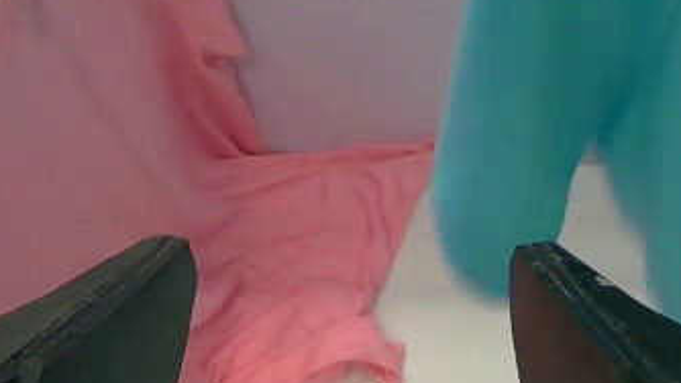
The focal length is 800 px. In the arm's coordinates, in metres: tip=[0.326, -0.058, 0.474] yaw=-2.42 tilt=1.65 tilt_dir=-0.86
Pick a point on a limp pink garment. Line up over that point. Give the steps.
Limp pink garment: pixel (80, 172)
Going straight down, the gripper lands: below the picture
Offset right in the picture ≈ -0.192 m
Offset up in the picture ≈ 0.226 m
Picture right, in the arm's axes = (cos(yaw), sin(yaw)) = (cos(-2.42), sin(-2.42)) = (-0.751, -0.661)
Picture up, in the arm's axes = (-sin(yaw), cos(yaw)) = (0.661, -0.751)
Move = offset right × picture right + offset up × picture up = -0.192 × (-0.751, -0.661) + 0.226 × (0.661, -0.751) = (0.294, -0.043) m
Target = tip + move = (0.326, -0.058) + (0.294, -0.043) = (0.620, -0.101) m
Length of the move = √(0.294² + (-0.043)²) = 0.297 m
Lined up before the move (within 0.02 m)? 0.297 ≥ 0.02, so no
